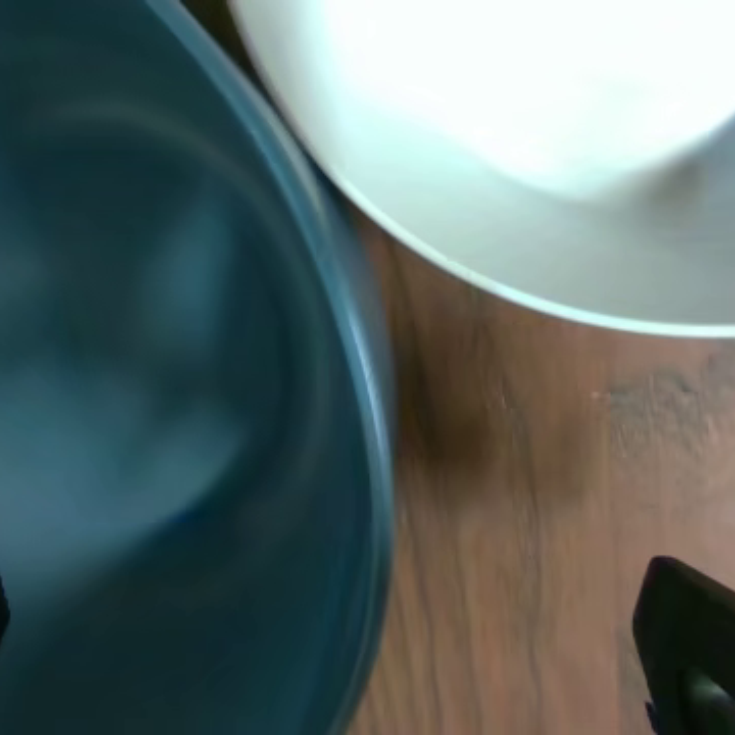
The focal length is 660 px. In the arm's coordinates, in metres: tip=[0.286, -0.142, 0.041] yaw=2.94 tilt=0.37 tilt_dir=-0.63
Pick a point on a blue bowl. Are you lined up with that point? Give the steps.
Blue bowl: pixel (23, 329)
Going straight down, the gripper lands at: (392, 462)
Offset right in the picture: about -0.093 m
Offset up in the picture: about 0.023 m
Picture right, in the arm's axes = (cos(yaw), sin(yaw)) = (cos(2.94), sin(2.94)) = (-0.980, 0.200)
Picture up, in the arm's axes = (-sin(yaw), cos(yaw)) = (-0.200, -0.980)
Move = offset right * picture right + offset up * picture up = -0.093 * (-0.980, 0.200) + 0.023 * (-0.200, -0.980) = (0.087, -0.041) m
Goal = tip + move = (0.286, -0.142) + (0.087, -0.041) = (0.373, -0.183) m
Distance to move = sqrt(0.087^2 + (-0.041)^2) = 0.096 m
Lined up (within 0.02 m)? 0.096 >= 0.02, so no
